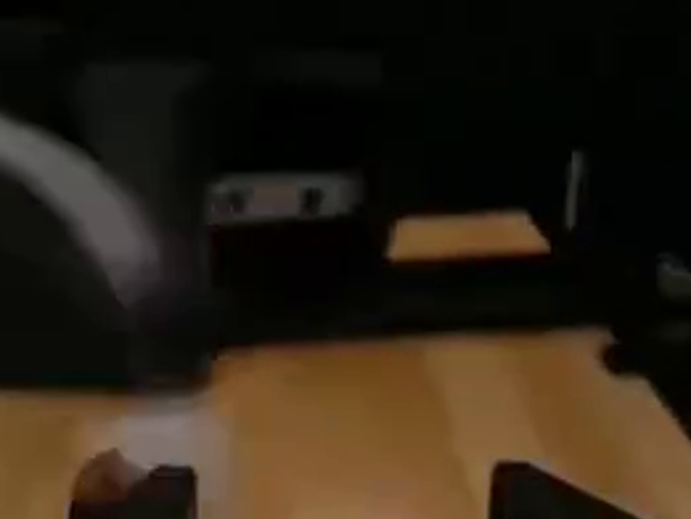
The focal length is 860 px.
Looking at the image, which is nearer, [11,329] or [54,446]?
[11,329]

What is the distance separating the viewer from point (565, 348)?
0.52 m

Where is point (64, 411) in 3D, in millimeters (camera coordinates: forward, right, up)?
(466, -158, -85)

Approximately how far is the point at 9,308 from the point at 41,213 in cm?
1.7

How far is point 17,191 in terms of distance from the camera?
136 mm

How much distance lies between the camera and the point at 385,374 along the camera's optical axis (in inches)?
19.64

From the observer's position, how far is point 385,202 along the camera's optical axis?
213mm

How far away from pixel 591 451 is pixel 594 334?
0.379 ft

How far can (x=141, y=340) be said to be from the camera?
124 millimetres

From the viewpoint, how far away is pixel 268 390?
0.48 m

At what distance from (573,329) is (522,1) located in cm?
32.8

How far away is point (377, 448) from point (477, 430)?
0.181 ft

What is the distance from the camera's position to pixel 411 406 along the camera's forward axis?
0.47 meters

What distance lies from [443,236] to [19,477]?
0.34m

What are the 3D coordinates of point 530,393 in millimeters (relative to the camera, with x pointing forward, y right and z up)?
(482, 102, -75)

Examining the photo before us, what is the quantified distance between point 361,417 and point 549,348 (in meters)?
0.13

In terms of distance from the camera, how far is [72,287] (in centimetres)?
13.4

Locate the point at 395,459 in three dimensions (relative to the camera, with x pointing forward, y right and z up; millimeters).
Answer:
(432, 25, -102)

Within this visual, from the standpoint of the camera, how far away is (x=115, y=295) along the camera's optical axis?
5.08 inches
